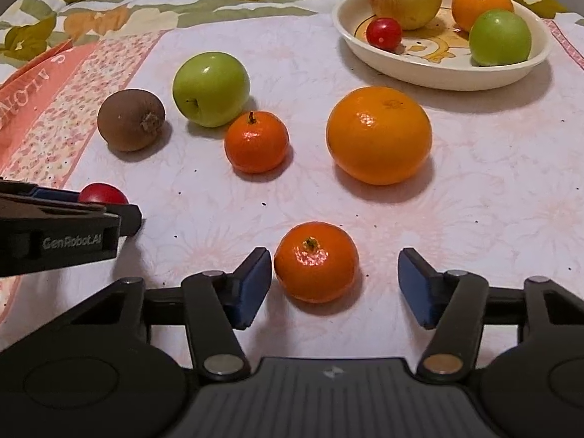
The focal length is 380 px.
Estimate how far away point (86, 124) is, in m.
0.286
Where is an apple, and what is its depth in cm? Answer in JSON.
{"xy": [210, 86], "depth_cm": 23.5}
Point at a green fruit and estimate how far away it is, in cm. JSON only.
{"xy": [500, 38], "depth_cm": 25.8}
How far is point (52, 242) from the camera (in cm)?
10.1
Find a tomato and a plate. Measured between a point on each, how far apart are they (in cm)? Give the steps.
Tomato: pixel (383, 33), depth ≈ 29.7 cm
Plate: pixel (444, 51), depth ≈ 31.0 cm
Offset across the image ≈ 5.8 cm
Depth offset = 31.0 - 29.7 = 1.3 cm
Total distance = √(offset across the image² + depth offset²) = √(5.8² + 1.3²) = 5.9 cm
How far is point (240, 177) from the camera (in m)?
0.228
